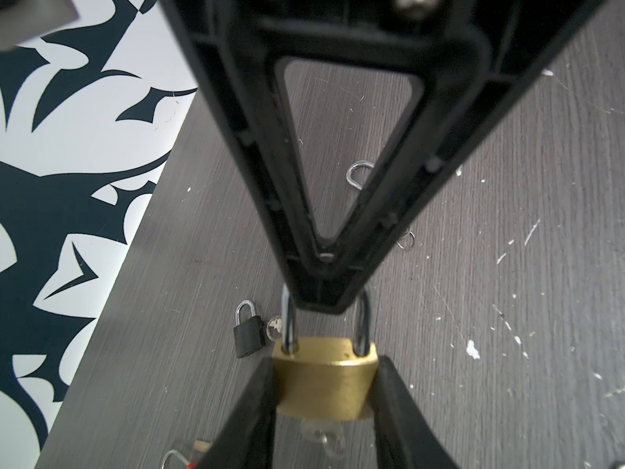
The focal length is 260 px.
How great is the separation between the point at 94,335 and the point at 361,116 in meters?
0.501

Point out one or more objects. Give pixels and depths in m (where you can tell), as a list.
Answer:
- brass padlock (324,386): 0.089 m
- ring (320,436)

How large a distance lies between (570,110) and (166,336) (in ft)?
1.541

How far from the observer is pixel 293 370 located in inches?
3.50

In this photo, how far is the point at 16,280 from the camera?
0.396 metres

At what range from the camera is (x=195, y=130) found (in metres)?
0.490

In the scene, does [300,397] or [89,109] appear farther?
[89,109]

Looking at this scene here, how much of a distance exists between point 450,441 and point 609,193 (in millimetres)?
191

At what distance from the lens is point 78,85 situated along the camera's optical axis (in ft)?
1.421

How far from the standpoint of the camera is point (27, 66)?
38.8cm

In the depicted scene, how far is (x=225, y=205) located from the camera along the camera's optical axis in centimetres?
37.4

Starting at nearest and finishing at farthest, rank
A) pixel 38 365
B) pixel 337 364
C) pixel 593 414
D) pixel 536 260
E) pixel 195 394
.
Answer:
pixel 337 364 → pixel 593 414 → pixel 536 260 → pixel 195 394 → pixel 38 365

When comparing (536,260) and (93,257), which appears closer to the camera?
(536,260)

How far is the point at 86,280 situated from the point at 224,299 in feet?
1.026

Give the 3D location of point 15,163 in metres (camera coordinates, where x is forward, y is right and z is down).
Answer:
(0.385, -0.420, -0.095)

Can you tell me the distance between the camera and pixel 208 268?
0.350 metres

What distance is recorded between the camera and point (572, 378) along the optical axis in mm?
155

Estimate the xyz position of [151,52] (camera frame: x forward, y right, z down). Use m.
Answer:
(0.515, -0.316, -0.335)
